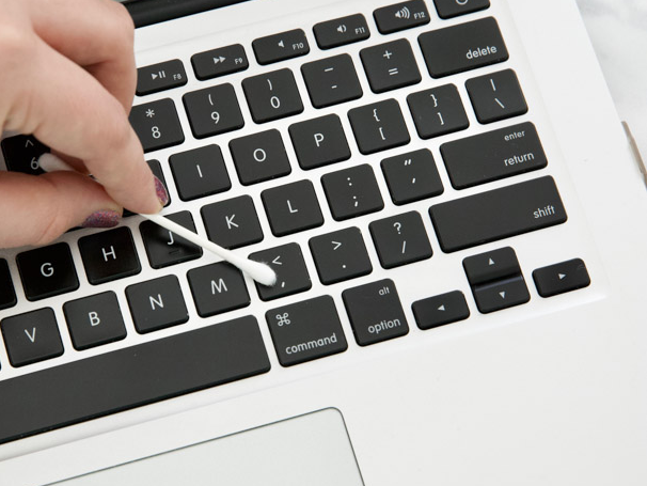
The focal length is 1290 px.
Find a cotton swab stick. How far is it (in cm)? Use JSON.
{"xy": [180, 231], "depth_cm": 36.8}
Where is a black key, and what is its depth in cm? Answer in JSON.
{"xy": [109, 381], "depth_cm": 36.9}
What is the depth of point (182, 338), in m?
0.370
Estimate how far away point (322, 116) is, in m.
0.383
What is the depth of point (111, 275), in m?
0.373
